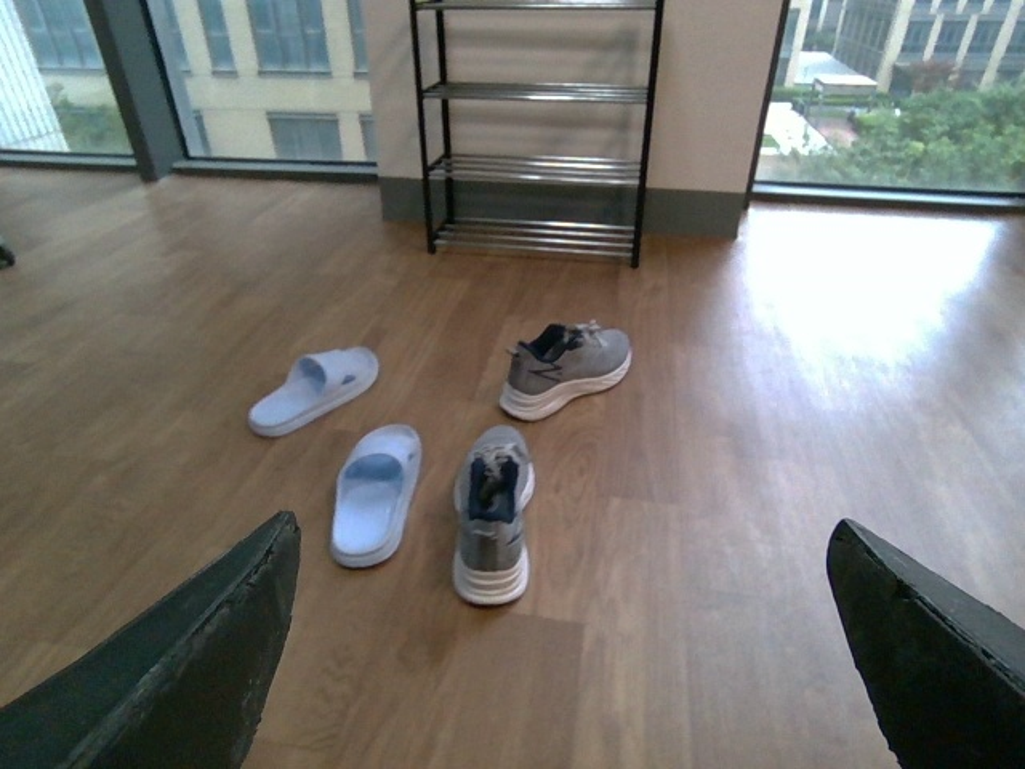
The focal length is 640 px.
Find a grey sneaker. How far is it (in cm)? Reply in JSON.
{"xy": [570, 361], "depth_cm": 97.8}
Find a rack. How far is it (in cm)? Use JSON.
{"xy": [596, 239], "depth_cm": 160.8}
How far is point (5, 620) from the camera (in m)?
0.683
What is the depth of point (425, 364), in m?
1.113
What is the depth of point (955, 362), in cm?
111.1
